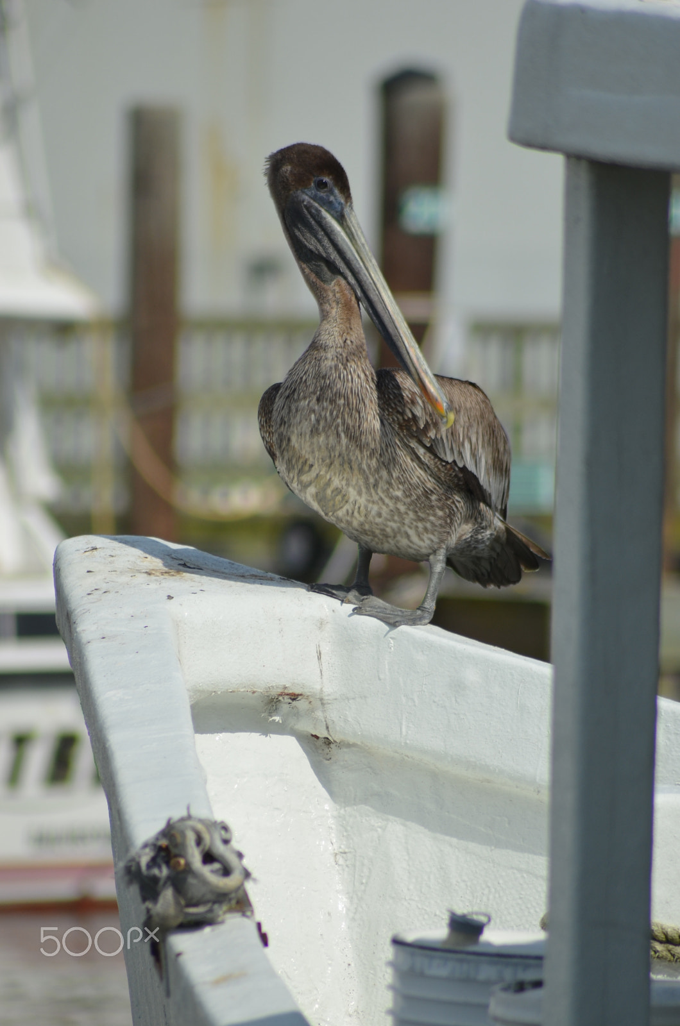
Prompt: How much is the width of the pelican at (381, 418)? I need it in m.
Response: 0.28 metres.

